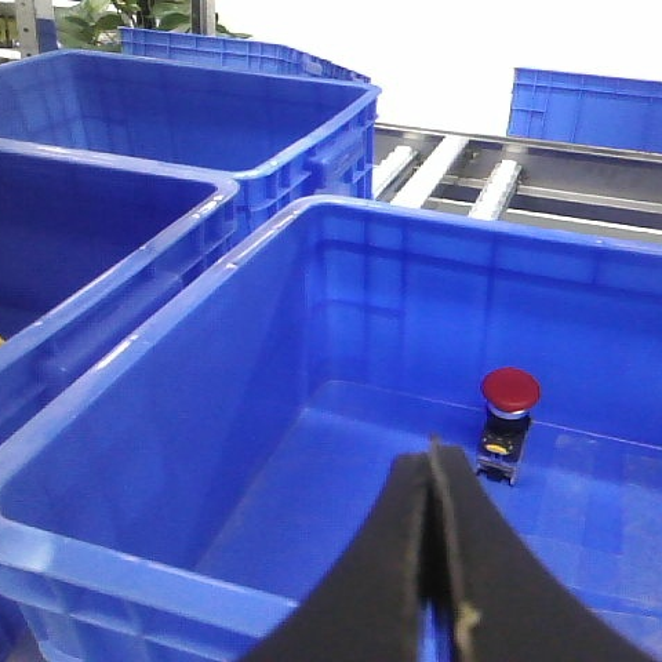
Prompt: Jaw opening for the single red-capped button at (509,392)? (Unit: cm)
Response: 3.7

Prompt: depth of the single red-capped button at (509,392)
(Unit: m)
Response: 0.418

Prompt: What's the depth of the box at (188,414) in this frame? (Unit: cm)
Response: 34.4

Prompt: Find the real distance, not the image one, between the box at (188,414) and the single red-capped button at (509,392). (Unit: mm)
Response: 188

